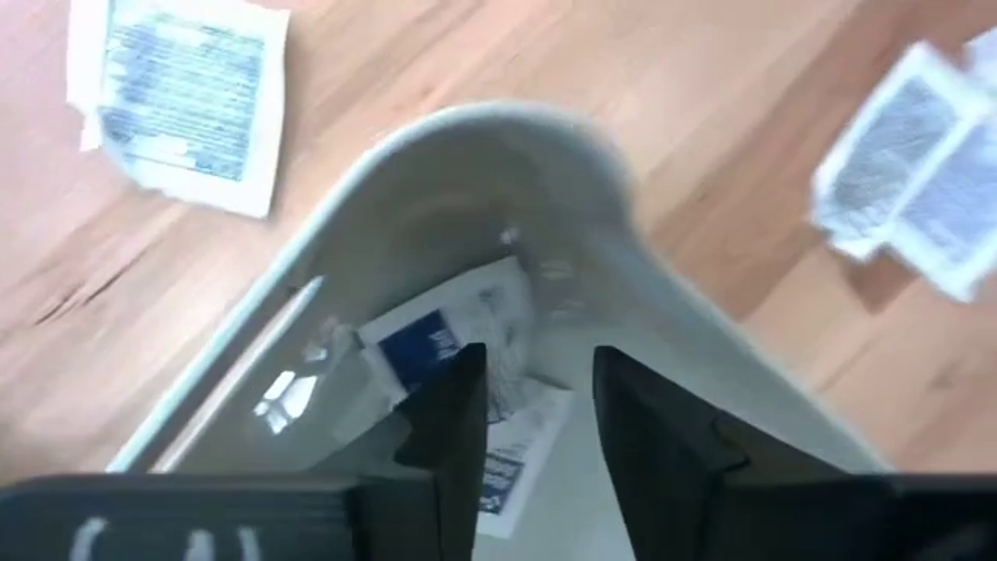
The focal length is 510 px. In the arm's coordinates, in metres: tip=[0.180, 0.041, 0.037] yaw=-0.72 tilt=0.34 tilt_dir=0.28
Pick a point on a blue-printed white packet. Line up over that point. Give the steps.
Blue-printed white packet: pixel (475, 310)
Where the gripper would land: (514, 342)
Gap right in the image ≈ -0.011 m
Gap up in the image ≈ 0.010 m
Image right, in the arm's axes = (cos(yaw), sin(yaw)) = (cos(-0.72), sin(-0.72)) = (0.752, -0.659)
Image up, in the arm's axes = (-sin(yaw), cos(yaw)) = (0.659, 0.752)
Move = gap right × image right + gap up × image up = -0.011 × (0.752, -0.659) + 0.010 × (0.659, 0.752) = (-0.002, 0.015) m
Goal = tip + move = (0.180, 0.041) + (-0.002, 0.015) = (0.178, 0.056) m
Distance to move = √((-0.002)² + 0.015²) = 0.015 m
Lined up already (within 0.02 m)? 0.015 < 0.02, so yes
